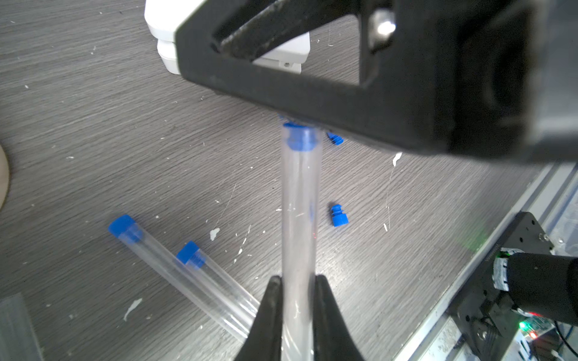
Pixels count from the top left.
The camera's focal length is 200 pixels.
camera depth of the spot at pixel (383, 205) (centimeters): 24.7
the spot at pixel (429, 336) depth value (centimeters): 22.2
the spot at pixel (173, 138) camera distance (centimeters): 19.6
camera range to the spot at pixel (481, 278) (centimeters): 24.6
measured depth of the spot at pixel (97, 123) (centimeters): 18.1
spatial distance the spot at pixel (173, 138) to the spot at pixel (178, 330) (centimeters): 15.7
